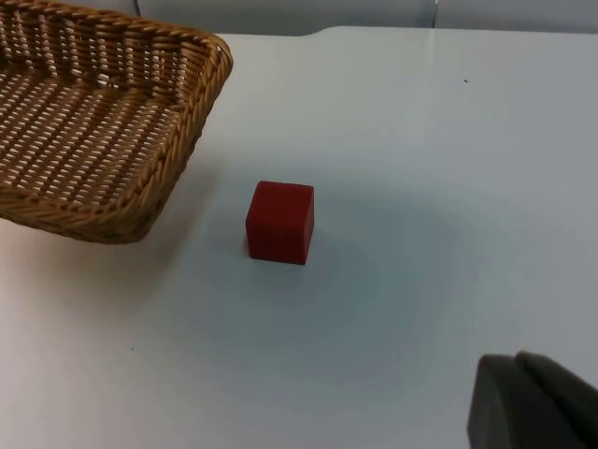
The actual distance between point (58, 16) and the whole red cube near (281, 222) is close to 274 mm.
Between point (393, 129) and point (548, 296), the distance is 241 mm.
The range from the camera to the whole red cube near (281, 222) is 460 mm.
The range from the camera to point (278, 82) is 671 mm.
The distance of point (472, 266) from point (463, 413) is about 136 mm.
